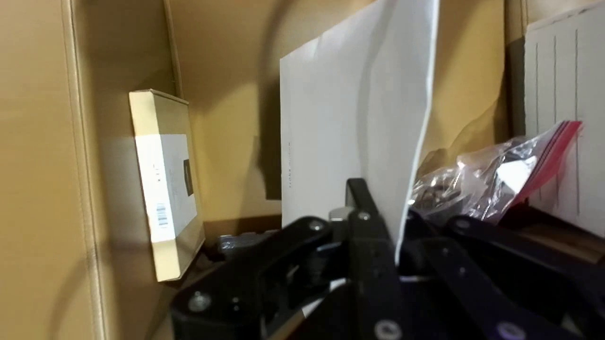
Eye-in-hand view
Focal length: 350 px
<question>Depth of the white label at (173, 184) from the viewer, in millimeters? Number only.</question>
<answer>429</answer>
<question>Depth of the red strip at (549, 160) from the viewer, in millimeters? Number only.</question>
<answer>486</answer>
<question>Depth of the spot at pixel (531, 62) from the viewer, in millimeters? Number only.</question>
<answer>560</answer>
